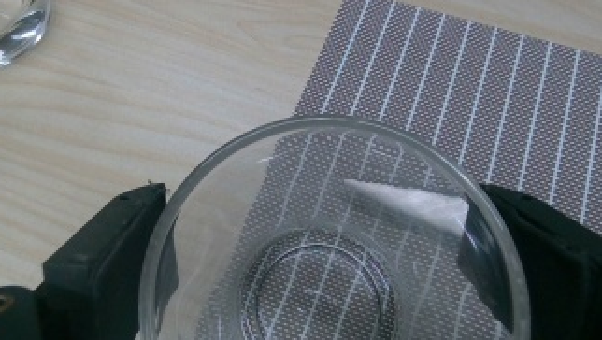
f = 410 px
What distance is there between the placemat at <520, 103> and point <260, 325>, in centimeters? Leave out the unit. 15.0
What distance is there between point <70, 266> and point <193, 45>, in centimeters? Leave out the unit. 16.6
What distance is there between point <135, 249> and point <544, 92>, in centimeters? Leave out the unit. 19.1
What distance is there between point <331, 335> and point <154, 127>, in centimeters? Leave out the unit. 12.0
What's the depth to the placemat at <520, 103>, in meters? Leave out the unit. 0.189
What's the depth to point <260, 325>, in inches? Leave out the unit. 6.0
